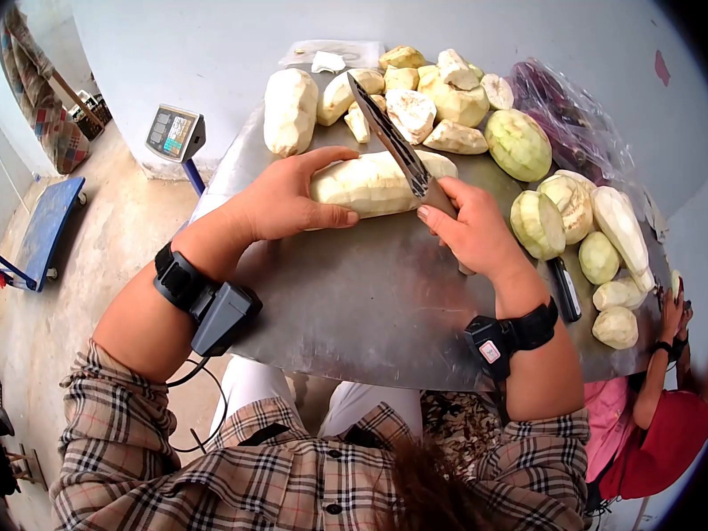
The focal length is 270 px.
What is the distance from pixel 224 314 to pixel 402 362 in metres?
0.17

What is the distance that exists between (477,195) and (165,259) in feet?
0.91

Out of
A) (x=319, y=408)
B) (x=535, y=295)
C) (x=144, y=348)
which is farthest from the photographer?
(x=319, y=408)

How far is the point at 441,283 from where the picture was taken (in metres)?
0.30

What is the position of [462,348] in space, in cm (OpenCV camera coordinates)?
(11.9, 8.9, 27.0)

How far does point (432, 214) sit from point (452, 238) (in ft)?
0.12

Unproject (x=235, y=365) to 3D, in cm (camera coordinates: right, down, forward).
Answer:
(-26.7, 23.1, 54.7)

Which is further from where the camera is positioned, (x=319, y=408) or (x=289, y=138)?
(x=319, y=408)

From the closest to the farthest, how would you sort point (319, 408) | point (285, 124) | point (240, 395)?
point (285, 124) → point (240, 395) → point (319, 408)

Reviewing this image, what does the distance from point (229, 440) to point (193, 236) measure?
407 mm

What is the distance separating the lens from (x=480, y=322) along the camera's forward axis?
23.8cm

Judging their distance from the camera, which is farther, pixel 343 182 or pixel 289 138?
pixel 289 138

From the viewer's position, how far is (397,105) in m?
0.38

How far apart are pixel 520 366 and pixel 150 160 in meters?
1.72

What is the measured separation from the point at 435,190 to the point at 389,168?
0.05 meters

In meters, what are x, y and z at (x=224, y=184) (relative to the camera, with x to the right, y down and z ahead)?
(-0.166, -0.105, 0.312)

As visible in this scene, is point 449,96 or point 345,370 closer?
point 345,370

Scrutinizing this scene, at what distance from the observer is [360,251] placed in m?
0.30

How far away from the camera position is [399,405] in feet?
1.57

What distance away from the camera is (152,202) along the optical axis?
1.22 metres

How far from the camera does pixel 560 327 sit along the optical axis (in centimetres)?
21.0

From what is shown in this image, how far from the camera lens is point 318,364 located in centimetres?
24.2

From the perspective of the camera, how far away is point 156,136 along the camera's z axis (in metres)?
0.59
